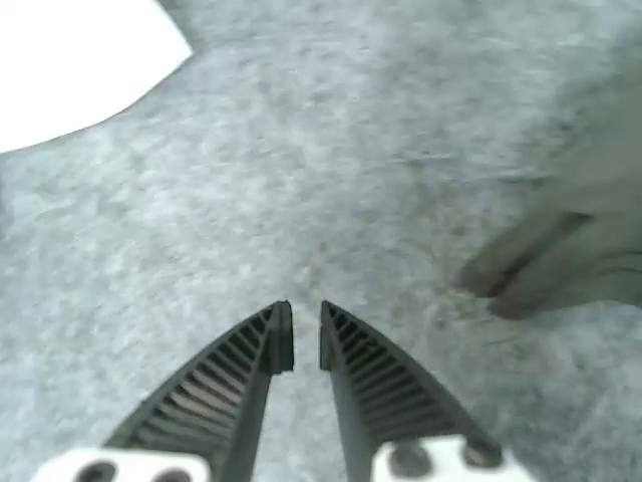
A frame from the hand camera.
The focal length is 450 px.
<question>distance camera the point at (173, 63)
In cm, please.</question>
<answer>~17.0 cm</answer>
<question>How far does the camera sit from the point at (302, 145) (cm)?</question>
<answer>~16.7 cm</answer>
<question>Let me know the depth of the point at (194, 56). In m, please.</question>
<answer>~0.172 m</answer>
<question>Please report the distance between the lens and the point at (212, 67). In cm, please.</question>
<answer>~17.1 cm</answer>
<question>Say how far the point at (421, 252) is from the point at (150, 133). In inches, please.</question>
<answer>~4.3 in</answer>
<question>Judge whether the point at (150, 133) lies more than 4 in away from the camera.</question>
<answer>Yes</answer>
